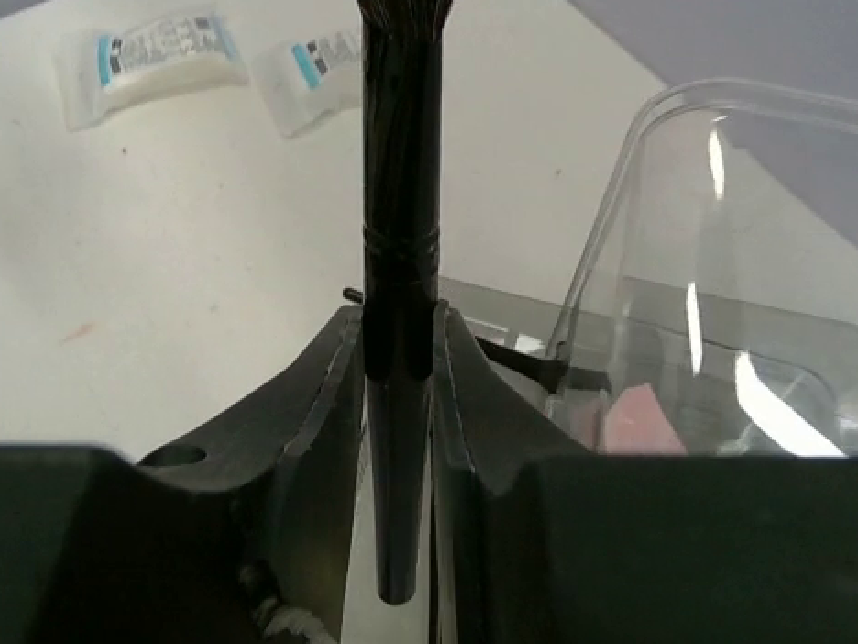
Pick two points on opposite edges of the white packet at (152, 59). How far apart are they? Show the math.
Physical size ≈ 18.0 cm
Edge pixels: (60, 86), (231, 38)
Size in the image = sqrt((231 - 60)^2 + (86 - 38)^2) = 178 px
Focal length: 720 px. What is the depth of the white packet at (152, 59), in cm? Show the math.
Distance from the camera = focal length * physical size / size in the image = 720 * 18.0 / 178 = 72.8 cm
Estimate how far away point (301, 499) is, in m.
0.070
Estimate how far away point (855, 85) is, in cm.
56.5
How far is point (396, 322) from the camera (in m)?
0.138
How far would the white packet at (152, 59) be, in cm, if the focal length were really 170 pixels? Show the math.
Distance from the camera = focal length * physical size / size in the image = 170 * 18.0 / 178 = 17.2 cm
